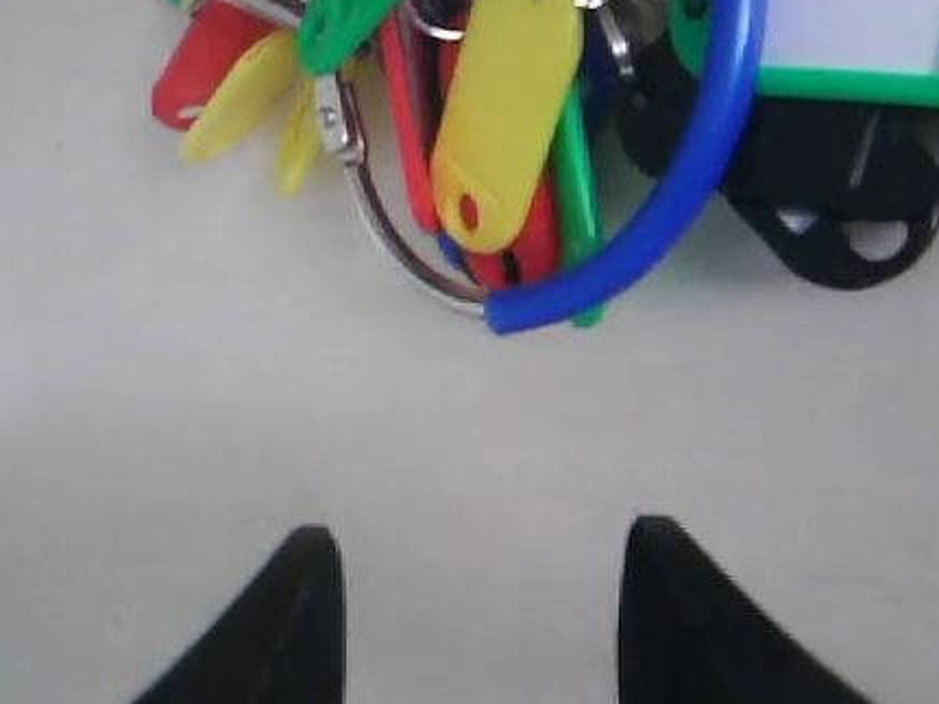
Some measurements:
shift to point the gripper at the blue sleeve near (693, 144):
right: 2.8 centimetres and up: 4.5 centimetres
the blue sleeve near (693, 144) forward distance from tips along the approach axis:
3.4 centimetres
